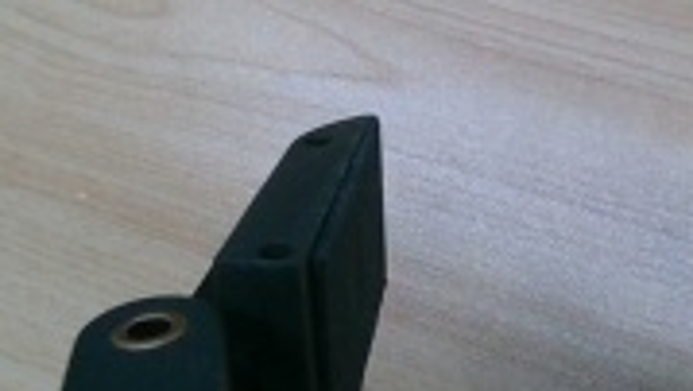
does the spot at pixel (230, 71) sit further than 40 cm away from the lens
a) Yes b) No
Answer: b)
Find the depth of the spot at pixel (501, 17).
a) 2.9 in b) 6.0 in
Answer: b)
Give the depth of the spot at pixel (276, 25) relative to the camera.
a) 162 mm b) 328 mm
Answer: a)
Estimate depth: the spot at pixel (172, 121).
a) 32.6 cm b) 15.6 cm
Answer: b)
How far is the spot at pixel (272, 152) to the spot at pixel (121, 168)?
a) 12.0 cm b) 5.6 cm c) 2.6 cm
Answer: c)
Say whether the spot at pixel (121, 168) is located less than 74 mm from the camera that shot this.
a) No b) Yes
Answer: a)
